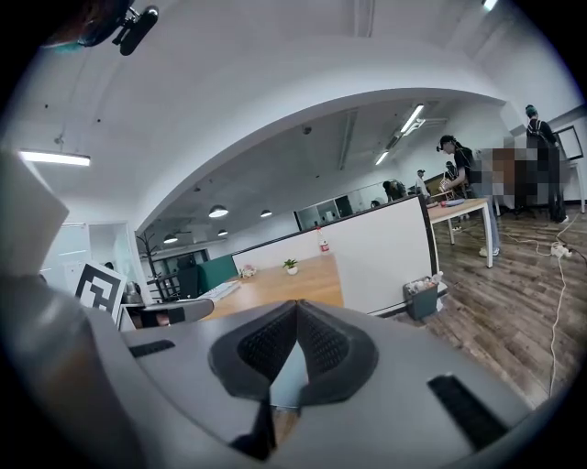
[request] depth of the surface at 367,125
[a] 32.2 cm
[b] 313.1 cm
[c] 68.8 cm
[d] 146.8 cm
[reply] [b]
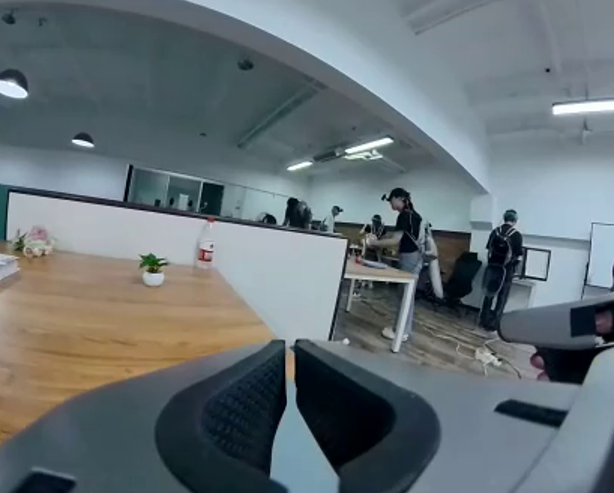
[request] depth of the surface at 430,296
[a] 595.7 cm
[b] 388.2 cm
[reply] [b]
